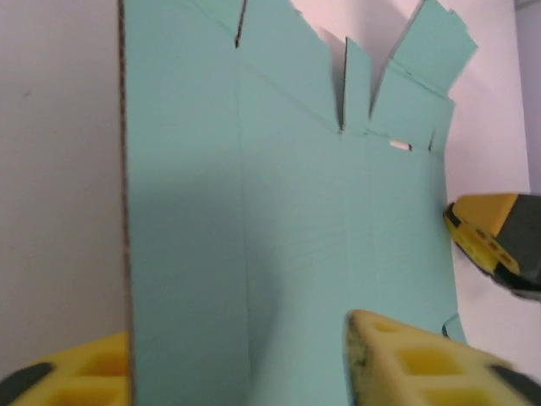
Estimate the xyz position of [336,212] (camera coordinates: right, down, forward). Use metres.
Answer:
(0.034, 0.005, 0.175)

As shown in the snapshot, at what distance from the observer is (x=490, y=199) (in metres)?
0.262

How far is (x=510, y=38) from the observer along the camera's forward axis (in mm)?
565

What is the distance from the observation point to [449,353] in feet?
0.224

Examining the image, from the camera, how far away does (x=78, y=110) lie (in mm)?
98

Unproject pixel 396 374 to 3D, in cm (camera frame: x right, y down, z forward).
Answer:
(2.3, 3.1, 6.1)

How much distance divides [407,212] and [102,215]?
0.206m

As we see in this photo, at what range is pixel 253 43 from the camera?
137mm

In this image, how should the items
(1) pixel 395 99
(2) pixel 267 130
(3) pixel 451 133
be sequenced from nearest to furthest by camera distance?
(2) pixel 267 130 → (1) pixel 395 99 → (3) pixel 451 133

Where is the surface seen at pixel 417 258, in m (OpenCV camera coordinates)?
(0.108, 0.041, 0.249)

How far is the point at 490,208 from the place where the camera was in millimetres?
258

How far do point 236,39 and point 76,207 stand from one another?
0.084m

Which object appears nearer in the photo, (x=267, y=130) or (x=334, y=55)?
(x=267, y=130)

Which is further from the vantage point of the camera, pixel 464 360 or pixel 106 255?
pixel 106 255

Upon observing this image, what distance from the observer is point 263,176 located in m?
0.135

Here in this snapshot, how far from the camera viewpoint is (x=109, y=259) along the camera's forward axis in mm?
101

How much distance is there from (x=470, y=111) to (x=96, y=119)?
39.2 cm

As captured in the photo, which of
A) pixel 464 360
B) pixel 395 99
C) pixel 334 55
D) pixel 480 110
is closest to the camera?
pixel 464 360

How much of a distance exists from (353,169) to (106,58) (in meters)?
0.133

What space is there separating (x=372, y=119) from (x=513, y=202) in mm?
135

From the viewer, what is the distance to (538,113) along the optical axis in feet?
2.039

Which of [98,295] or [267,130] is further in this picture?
[267,130]
